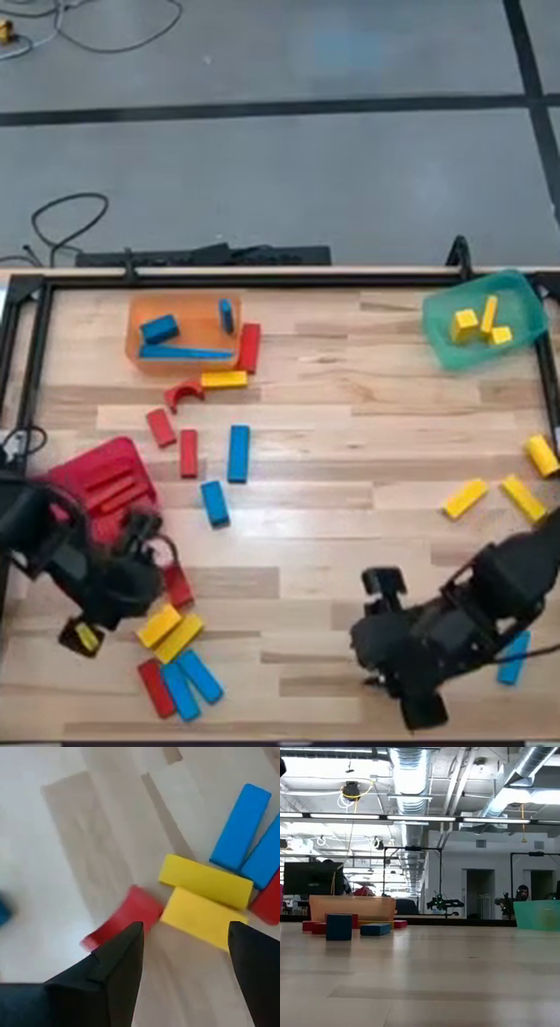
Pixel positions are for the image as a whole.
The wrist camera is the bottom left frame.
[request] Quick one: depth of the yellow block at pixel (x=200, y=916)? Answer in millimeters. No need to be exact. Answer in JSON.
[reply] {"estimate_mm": 186}
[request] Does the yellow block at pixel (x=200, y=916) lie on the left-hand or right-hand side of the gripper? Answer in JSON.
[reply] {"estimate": "right"}
